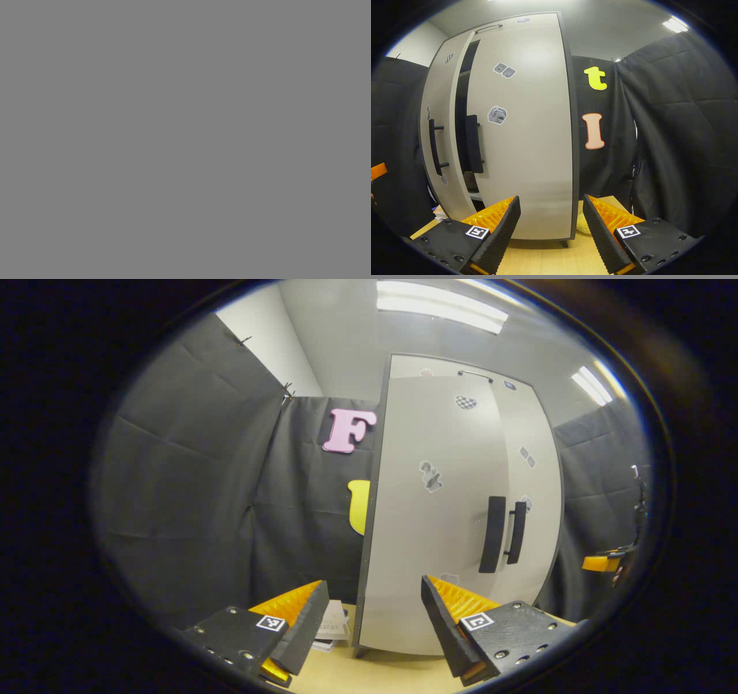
Out of pixel (591, 105) and the shoe cabinet at (518, 127), the one further from the camera is pixel (591, 105).
The photo places pixel (519, 176) at a depth of 0.295 m.
Ranking pixel (560, 204) and pixel (596, 58) by depth, the farther comes out as pixel (596, 58).
The shoe cabinet at (518, 127) and pixel (596, 58) are 1.317 m apart.
Along the camera's viewing axis, pixel (495, 177) is 0.289 m out.
The depth of pixel (497, 130) is 0.283 m.
The depth at pixel (554, 239) is 0.310 m.
The segment joining pixel (497, 130) and pixel (519, 176) has a length of 0.133 m.
